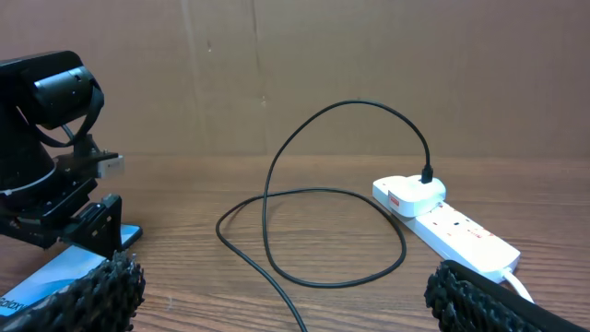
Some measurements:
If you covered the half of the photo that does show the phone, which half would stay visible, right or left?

Right.

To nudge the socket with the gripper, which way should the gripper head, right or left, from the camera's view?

Right.

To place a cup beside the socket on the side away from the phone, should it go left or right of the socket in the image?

Right.

